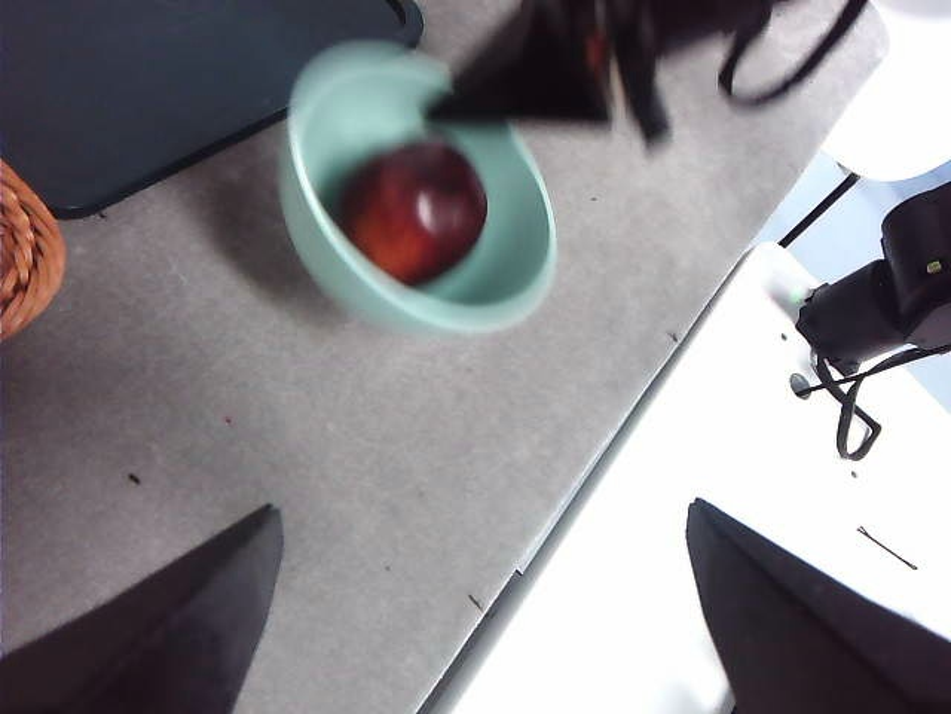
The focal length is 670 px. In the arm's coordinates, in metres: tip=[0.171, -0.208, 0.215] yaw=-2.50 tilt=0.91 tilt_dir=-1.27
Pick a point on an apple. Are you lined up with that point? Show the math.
Apple: at (413, 207)
Where the gripper would land if lowered vertically: (307, 630)
Offset right in the picture ~ 0.011 m
Offset up in the picture ~ 0.160 m
Picture right, in the arm's axes = (cos(yaw), sin(yaw)) = (cos(-2.50), sin(-2.50)) = (-0.801, -0.598)
Picture up, in the arm's axes = (-sin(yaw), cos(yaw)) = (0.598, -0.801)
Move = offset right * picture right + offset up * picture up = 0.011 * (-0.801, -0.598) + 0.160 * (0.598, -0.801) = (0.087, -0.135) m
New position = tip + move = (0.171, -0.208) + (0.087, -0.135) = (0.258, -0.343) m
Length of the move = sqrt(0.087**2 + (-0.135)**2) = 0.161 m
Lined up (within 0.02 m)? 0.161 >= 0.02, so no
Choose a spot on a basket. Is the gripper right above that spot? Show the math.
Basket: at (34, 249)
Where the gripper would land if lowered vertically: (307, 630)
Offset right in the picture ~ -0.117 m
Offset up in the picture ~ 0.110 m
Picture right, in the arm's axes = (cos(yaw), sin(yaw)) = (cos(-2.50), sin(-2.50)) = (-0.801, -0.598)
Picture up, in the arm's axes = (-sin(yaw), cos(yaw)) = (0.598, -0.801)
Move = offset right * picture right + offset up * picture up = -0.117 * (-0.801, -0.598) + 0.110 * (0.598, -0.801) = (0.159, -0.018) m
New position = tip + move = (0.171, -0.208) + (0.159, -0.018) = (0.330, -0.226) m
Length of the move = sqrt(0.159**2 + (-0.018)**2) = 0.160 m
Lined up (within 0.02 m)? 0.160 >= 0.02, so no
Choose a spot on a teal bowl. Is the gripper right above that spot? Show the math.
Teal bowl: at (361, 97)
Where the gripper would land if lowered vertically: (307, 630)
Offset right in the picture ~ -0.017 m (measured in the arm's xy plane; from this camera angle, the point appears right of the landing spot)
Offset up in the picture ~ 0.208 m
Picture right, in the arm's axes = (cos(yaw), sin(yaw)) = (cos(-2.50), sin(-2.50)) = (-0.801, -0.598)
Picture up, in the arm's axes = (-sin(yaw), cos(yaw)) = (0.598, -0.801)
Move = offset right * picture right + offset up * picture up = -0.017 * (-0.801, -0.598) + 0.208 * (0.598, -0.801) = (0.138, -0.156) m
New position = tip + move = (0.171, -0.208) + (0.138, -0.156) = (0.309, -0.364) m
Length of the move = sqrt(0.138**2 + (-0.156)**2) = 0.208 m
Lined up (within 0.02 m)? 0.208 >= 0.02, so no
